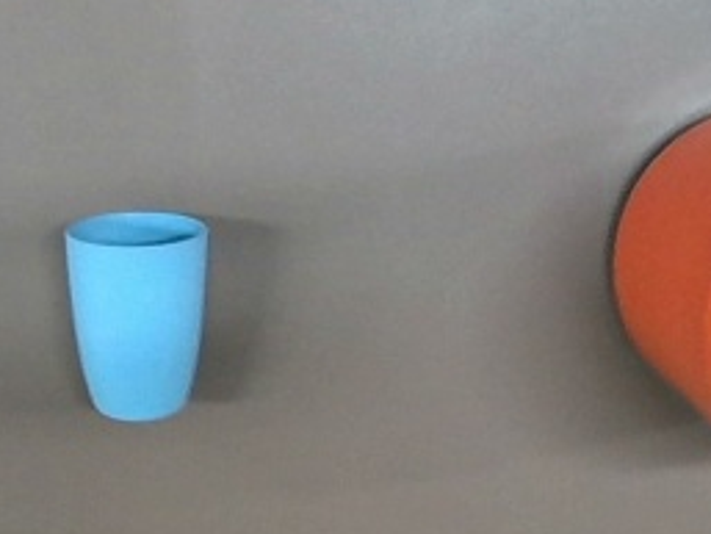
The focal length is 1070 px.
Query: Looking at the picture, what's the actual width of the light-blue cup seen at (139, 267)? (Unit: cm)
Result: roughly 7.4 centimetres
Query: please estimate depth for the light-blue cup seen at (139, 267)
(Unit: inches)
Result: roughly 23.0 inches
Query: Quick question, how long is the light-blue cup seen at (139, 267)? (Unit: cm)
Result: roughly 12.0 centimetres
